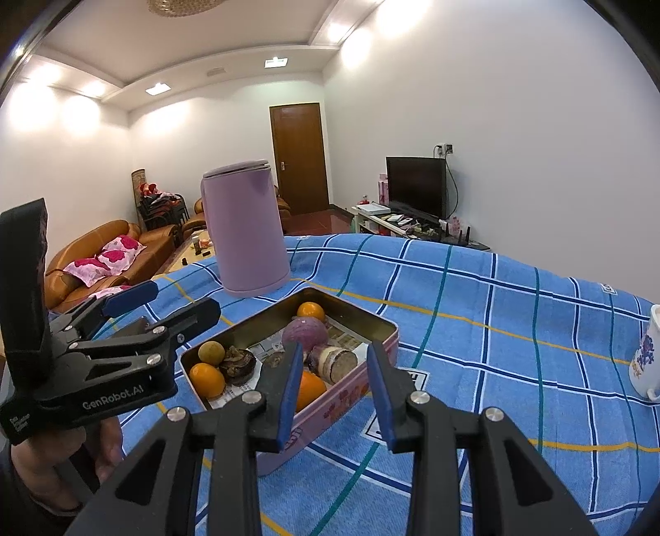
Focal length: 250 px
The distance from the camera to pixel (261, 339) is 13in.
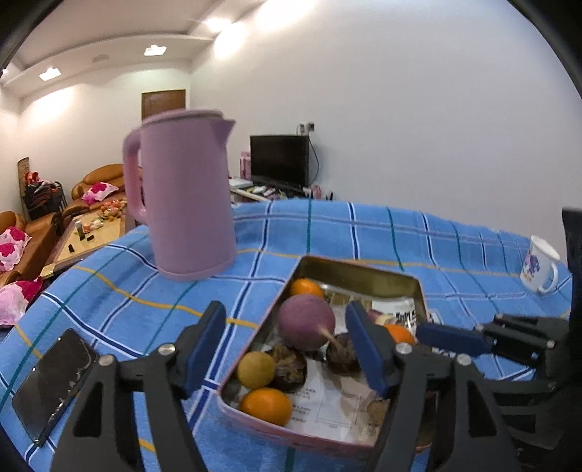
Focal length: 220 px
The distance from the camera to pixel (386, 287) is 10in.
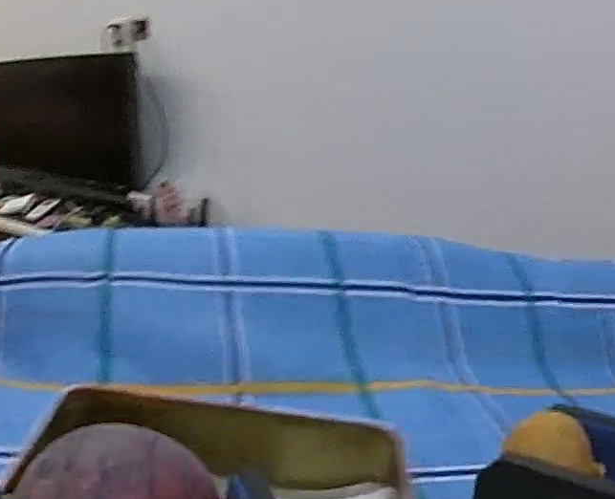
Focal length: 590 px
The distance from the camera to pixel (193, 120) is 69in.
